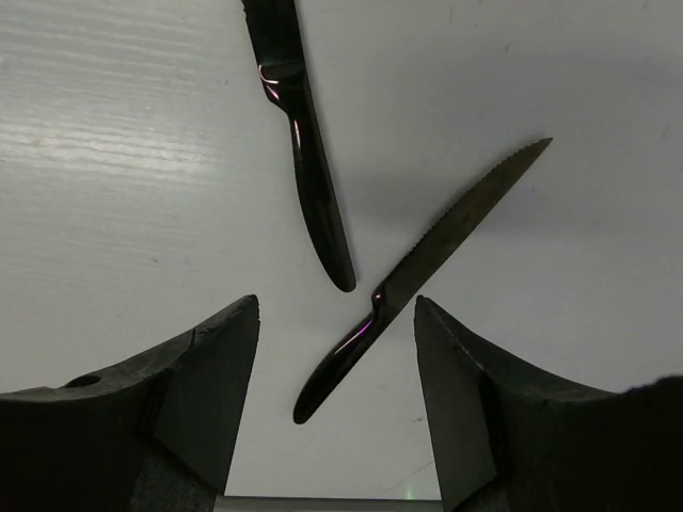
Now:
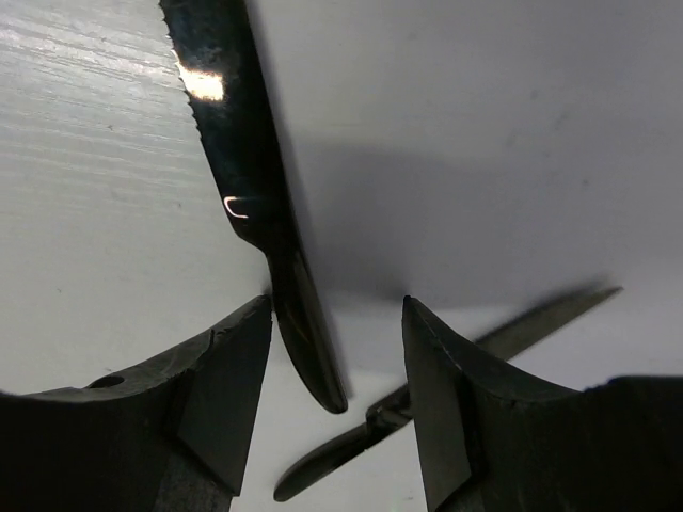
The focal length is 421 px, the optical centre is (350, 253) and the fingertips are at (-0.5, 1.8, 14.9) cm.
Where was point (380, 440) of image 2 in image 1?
[386, 325]
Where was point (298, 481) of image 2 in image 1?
[313, 397]
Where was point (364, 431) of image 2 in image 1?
[371, 322]
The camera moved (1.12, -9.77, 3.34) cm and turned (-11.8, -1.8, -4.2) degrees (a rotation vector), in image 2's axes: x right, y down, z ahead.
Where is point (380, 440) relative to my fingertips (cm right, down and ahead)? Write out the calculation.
In image 1: (386, 325)
Lens distortion: small
Corrected for the turn = (386, 325) rotated by (11.8, 1.8, 4.2) degrees = (397, 241)
Shift in y = 241 - 440 = -199 px
Pixels from centre = 241 - 253 = -12 px
Depth = (focal length * move down - pixels from centre * move ahead) / shift = (421 * (-9.77) - (-12) * 3.34) / (-199) = (-4113.17 - (-40.08)) / (-199) = -4073.09 / (-199) = 20.5 cm
Right of the camera = (x - centre x) * depth / focal length = (380 - 350) * 20.5 / 421 = 1.5 cm
Down from the camera = (y - centre y) * depth / focal length = (440 - 253) * 20.5 / 421 = 9.1 cm
Offset = (right, down, depth) - fingertips = (1.5, 9.1, 20.5) - (-0.5, 1.8, 14.9) = (2.0, 7.3, 5.6) cm
Between the fingers? no
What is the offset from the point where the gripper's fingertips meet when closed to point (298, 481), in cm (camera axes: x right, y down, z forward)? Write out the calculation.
In image 1: (313, 397)
Lens distortion: small
Corrected for the turn = (313, 397) rotated by (11.8, 1.8, 4.2) degrees = (321, 303)
Shift in y = 303 - 481 = -178 px
Pixels from centre = 303 - 253 = 50 px
Depth = (focal length * move down - pixels from centre * move ahead) / shift = (421 * (-9.77) - 50 * 3.34) / (-178) = (-4113.17 - 167) / (-178) = -4280.17 / (-178) = 24.0 cm
Right of the camera = (x - centre x) * depth / focal length = (298 - 350) * 24.0 / 421 = -3.0 cm
Down from the camera = (y - centre y) * depth / focal length = (481 - 253) * 24.0 / 421 = 13.0 cm
Offset = (right, down, depth) - fingertips = (-3.0, 13.0, 24.0) - (-0.5, 1.8, 14.9) = (-2.5, 11.2, 9.1) cm
Between the fingers? no
